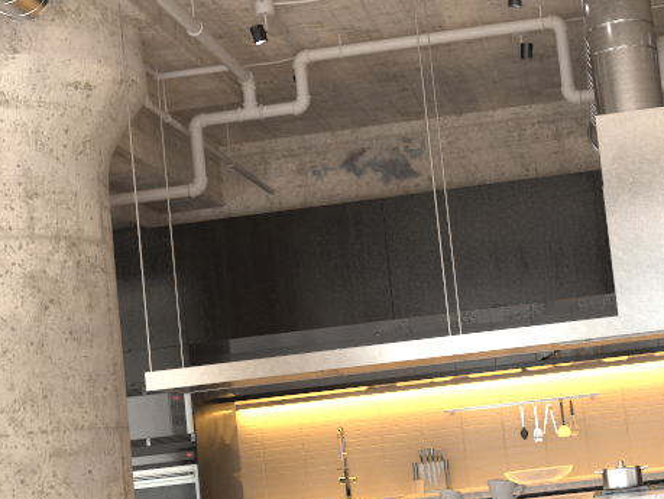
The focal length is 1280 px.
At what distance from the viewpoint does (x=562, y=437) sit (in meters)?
9.38

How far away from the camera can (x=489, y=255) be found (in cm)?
867

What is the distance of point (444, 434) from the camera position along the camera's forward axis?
957 cm

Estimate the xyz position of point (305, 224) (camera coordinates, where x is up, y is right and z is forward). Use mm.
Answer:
(167, -173, 8974)

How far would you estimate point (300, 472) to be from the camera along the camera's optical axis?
9.77 metres

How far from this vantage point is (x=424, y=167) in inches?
390

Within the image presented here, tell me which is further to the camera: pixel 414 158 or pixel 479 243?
pixel 414 158

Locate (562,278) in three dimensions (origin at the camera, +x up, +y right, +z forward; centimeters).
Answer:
(-19, 155, 854)

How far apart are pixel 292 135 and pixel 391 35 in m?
2.32

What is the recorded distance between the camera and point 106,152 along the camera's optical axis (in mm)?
6967

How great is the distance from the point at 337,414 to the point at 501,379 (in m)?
1.27

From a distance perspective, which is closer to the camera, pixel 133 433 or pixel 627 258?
pixel 627 258

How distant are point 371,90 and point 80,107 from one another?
2883 mm

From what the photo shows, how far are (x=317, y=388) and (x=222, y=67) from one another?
2772mm

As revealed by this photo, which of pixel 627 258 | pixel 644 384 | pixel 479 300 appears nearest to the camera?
pixel 627 258

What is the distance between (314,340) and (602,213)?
2.44m

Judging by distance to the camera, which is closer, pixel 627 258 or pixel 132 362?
pixel 627 258

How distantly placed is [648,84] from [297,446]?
4.64 metres

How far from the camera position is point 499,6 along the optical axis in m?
7.56

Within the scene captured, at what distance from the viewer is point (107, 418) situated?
6.56 m

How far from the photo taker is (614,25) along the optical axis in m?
6.25

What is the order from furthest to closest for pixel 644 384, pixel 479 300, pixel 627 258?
pixel 644 384, pixel 479 300, pixel 627 258

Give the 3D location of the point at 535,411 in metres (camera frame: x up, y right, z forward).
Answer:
(-1.20, 1.51, 9.41)
